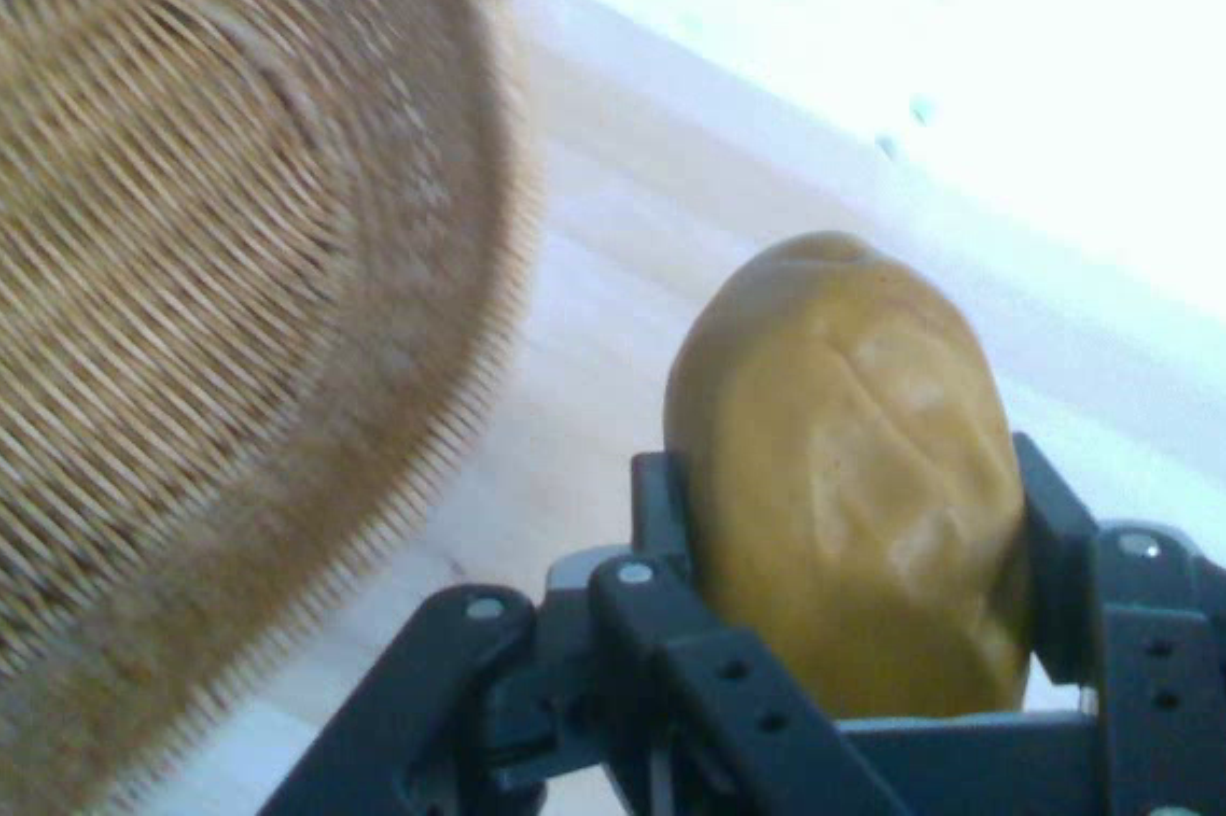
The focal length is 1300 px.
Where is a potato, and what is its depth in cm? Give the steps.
Position in the image: (845, 470)
Edges: (691, 528), (1011, 446)
Span in pixels = sqrt((1011 - 691)**2 + (528 - 446)**2) = 330 px
Actual span ~ 3.9 cm
Distance = focal length * actual span / span in pixels = 1300 * 3.9 / 330 = 15.4 cm
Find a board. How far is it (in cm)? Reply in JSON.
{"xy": [600, 343], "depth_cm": 35.6}
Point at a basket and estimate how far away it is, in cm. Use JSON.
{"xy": [166, 255], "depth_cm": 34.1}
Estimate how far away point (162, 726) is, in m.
0.26
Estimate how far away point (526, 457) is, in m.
0.35
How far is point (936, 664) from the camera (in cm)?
14.4
